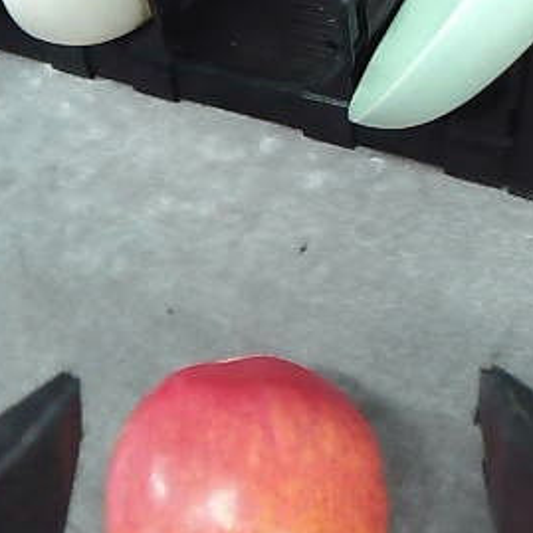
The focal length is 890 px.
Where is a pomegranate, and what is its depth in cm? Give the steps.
Pixel: (244, 500)
Endpoints: (106, 510), (387, 510)
Apparent size = 387 - 106 = 281 px
True size ≈ 7.5 cm
Distance from the camera = focal length * true size / apparent size = 890 * 7.5 / 281 = 23.8 cm
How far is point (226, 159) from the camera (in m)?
0.38
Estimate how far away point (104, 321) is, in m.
0.34
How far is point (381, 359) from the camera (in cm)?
31.1
